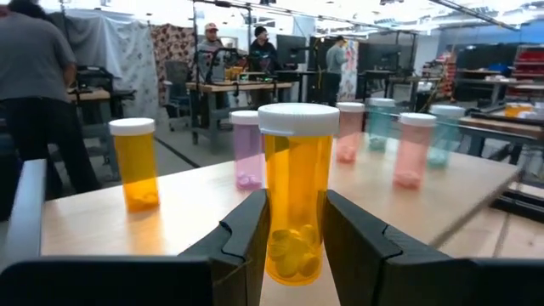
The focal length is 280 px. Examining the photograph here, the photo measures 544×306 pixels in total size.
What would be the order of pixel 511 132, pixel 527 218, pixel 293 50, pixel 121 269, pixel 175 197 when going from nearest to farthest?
pixel 121 269
pixel 175 197
pixel 527 218
pixel 511 132
pixel 293 50

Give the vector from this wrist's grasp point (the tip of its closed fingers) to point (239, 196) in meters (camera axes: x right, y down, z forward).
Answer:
(-0.037, 0.013, 0.106)

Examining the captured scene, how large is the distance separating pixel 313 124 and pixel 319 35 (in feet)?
17.530

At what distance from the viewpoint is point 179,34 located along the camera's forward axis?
4091 millimetres

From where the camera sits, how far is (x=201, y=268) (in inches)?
1.34

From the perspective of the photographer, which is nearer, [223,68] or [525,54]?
[223,68]

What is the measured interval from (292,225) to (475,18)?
19.730 ft

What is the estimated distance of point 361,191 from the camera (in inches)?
8.81

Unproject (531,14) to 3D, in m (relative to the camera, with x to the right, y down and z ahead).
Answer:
(4.031, -2.206, 4.276)

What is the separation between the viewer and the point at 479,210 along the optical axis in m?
0.207

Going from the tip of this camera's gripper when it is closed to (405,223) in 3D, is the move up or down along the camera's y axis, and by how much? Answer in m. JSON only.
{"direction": "down", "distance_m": 0.025}

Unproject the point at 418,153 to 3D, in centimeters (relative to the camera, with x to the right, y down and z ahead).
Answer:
(12.2, -0.1, 23.1)

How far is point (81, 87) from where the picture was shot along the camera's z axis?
2387 millimetres

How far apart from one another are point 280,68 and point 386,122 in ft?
11.626

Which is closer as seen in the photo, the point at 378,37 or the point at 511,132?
the point at 511,132

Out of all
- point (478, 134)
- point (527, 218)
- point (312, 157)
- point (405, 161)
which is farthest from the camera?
point (478, 134)

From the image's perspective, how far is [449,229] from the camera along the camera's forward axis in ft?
0.570

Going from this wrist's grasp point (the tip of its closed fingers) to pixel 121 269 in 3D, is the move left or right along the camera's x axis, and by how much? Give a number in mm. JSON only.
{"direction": "left", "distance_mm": 29}

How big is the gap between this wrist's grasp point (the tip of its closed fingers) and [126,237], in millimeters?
116

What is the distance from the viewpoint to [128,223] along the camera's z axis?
0.588 ft

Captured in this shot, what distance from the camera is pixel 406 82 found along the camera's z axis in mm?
4905

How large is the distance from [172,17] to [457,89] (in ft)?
15.851

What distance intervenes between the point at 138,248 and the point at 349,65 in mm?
5495

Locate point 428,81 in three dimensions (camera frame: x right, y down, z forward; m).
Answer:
(2.726, -1.301, 4.802)

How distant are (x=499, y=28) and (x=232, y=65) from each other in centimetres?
442.2

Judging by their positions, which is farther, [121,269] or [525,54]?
[525,54]

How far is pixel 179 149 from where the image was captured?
139.24 inches
